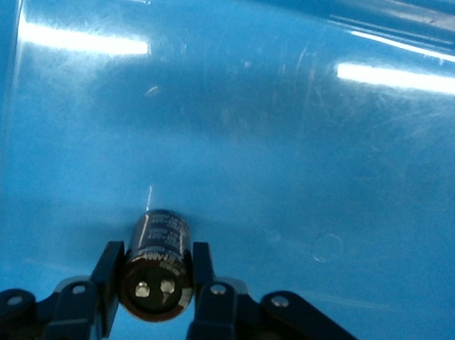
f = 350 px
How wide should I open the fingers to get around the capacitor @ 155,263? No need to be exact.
The capacitor @ 155,263: about 3 cm.
